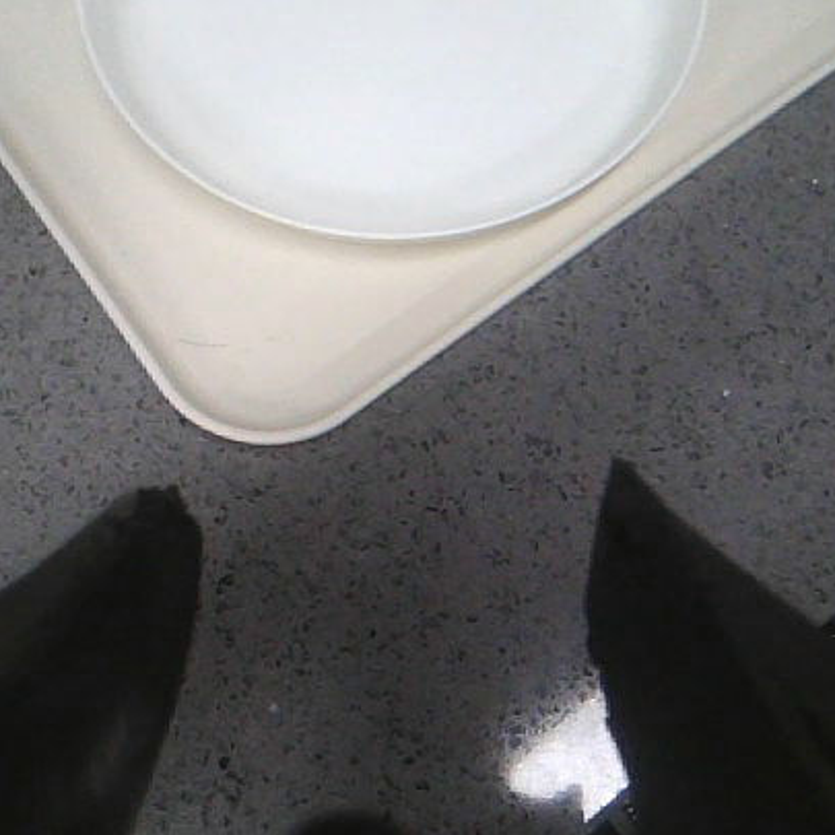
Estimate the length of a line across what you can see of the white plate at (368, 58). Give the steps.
Actual size: about 17.2 cm
Opposite edges: (93, 60), (691, 60)
Apparent size = 691 - 93 = 598 px
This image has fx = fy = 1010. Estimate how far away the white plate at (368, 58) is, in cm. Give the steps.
Distance = focal length * actual size / apparent size = 1010 * 17.2 / 598 = 29.1 cm
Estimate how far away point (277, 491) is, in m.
0.263
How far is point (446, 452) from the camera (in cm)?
26.6
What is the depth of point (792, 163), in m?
0.298
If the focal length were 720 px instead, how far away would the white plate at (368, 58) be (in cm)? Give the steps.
Distance = focal length * actual size / apparent size = 720 * 17.2 / 598 = 20.7 cm
